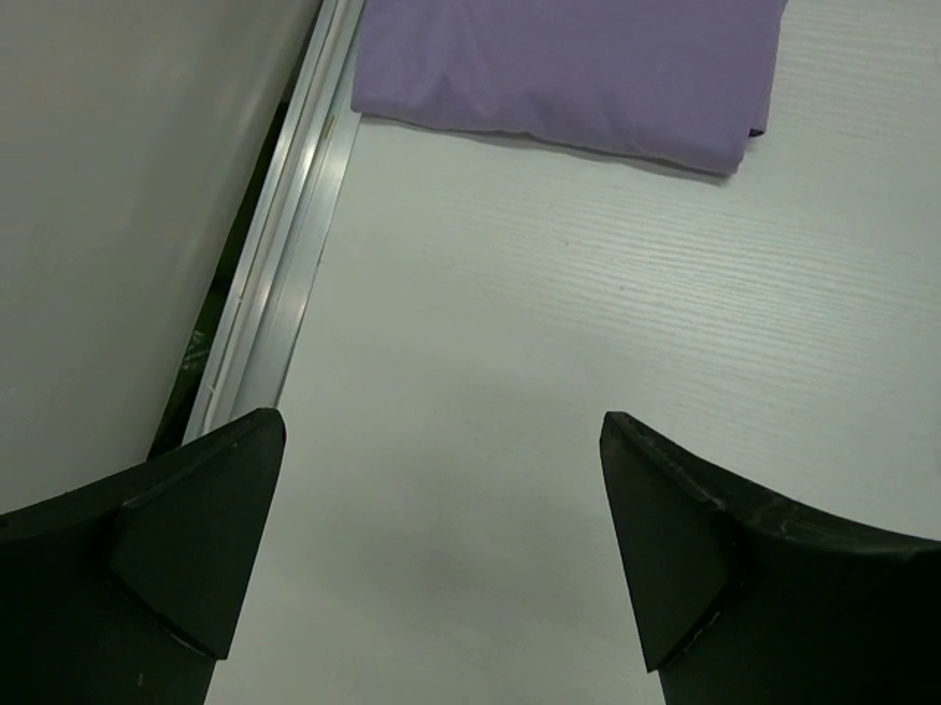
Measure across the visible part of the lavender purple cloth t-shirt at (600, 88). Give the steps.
True span ≈ 23.3 cm
Endpoints: (353, 88), (771, 88)
Span in pixels = 771 − 353 = 418 px
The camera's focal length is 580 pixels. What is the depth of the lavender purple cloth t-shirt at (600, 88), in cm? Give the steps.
Distance = focal length × true span / span in pixels = 580 × 23.3 / 418 = 32.3 cm
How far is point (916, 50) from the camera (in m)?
0.304
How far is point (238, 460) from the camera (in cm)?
12.3
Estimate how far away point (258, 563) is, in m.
0.379
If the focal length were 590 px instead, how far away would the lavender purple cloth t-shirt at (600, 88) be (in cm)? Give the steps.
Distance = focal length × true span / span in pixels = 590 × 23.3 / 418 = 32.9 cm
